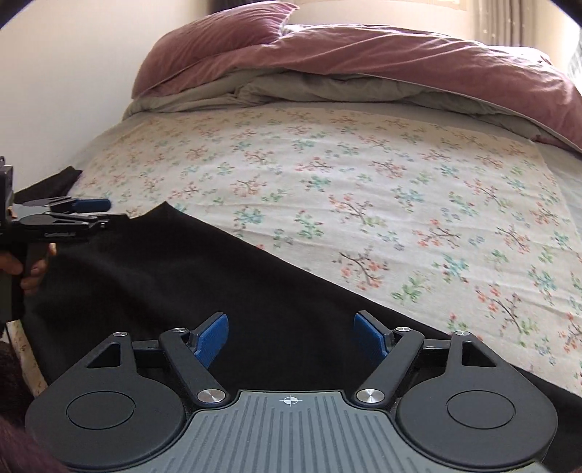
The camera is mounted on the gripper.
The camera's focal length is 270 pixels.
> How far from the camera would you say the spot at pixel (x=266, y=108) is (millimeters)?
The depth is 628mm.
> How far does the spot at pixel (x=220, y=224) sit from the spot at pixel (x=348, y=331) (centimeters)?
The distance is about 21.3cm.
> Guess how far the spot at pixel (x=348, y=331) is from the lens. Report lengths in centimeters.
Estimated at 21.8cm.
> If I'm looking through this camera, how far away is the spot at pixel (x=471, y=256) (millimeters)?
252mm, roughly.
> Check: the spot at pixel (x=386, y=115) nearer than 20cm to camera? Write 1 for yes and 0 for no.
0
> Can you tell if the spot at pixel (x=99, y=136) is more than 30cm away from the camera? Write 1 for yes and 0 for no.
1
